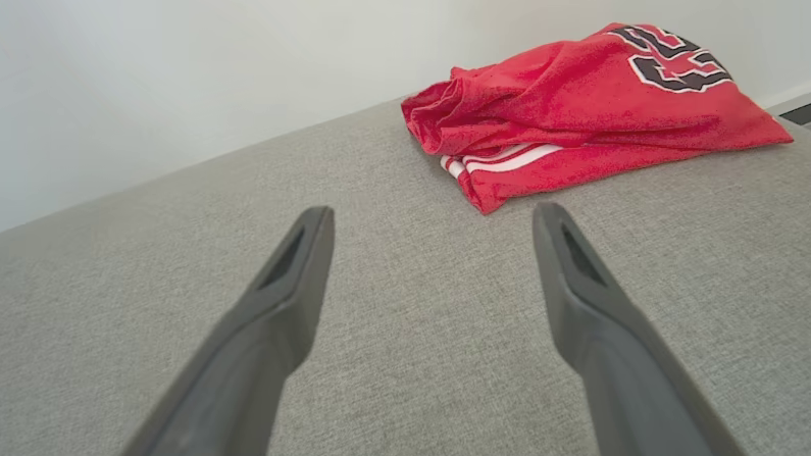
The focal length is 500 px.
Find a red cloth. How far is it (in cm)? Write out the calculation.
Pixel: (606, 104)
Edges: (424, 148), (730, 76)
Size in the image = √((730 - 424)² + (148 - 76)²) = 314 px
Physical size ≈ 19.6 cm
Distance = focal length × physical size / size in the image = 500 × 19.6 / 314 = 31.2 cm
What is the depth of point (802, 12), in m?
0.754
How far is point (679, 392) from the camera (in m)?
0.067
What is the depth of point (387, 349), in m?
0.219
